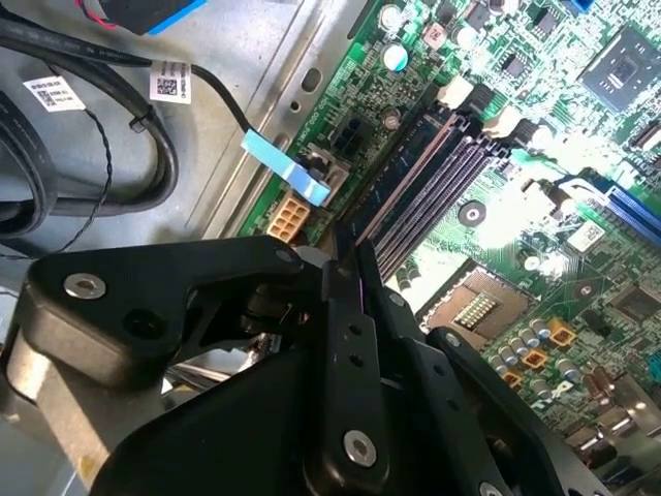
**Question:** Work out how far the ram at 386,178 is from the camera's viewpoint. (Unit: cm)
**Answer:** 14.9

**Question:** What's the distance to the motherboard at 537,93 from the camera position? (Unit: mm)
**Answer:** 147

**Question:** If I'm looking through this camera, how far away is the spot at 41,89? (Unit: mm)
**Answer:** 152

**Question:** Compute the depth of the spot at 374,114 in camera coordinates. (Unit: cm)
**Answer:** 14.9

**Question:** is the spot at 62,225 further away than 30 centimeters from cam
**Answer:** No

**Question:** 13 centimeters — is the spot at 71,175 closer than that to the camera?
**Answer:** No

